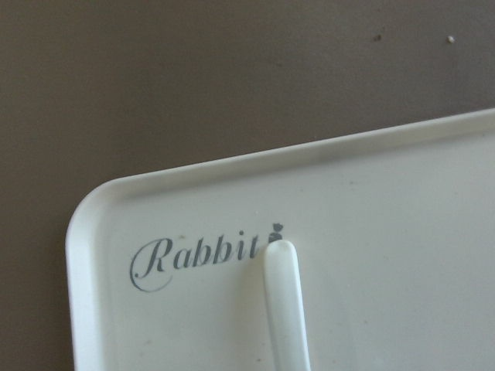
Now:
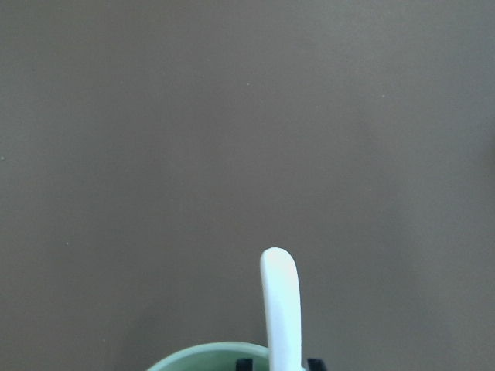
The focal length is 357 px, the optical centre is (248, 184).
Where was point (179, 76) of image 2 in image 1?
out of view
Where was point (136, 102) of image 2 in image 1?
out of view
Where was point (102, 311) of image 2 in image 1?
out of view
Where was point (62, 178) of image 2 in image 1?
out of view
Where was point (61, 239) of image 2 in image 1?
out of view
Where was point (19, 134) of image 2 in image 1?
out of view
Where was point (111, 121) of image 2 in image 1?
out of view
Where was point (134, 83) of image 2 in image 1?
out of view
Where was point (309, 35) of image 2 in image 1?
out of view
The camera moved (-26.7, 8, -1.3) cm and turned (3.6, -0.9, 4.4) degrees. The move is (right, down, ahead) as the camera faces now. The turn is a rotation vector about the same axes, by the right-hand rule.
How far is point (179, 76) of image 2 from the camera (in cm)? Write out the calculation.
Same point in image 1: out of view, so can't triangulate
Estimated depth ≈ 27.3 cm
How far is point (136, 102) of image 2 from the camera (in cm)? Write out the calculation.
Same point in image 1: out of view, so can't triangulate
Estimated depth ≈ 27.6 cm
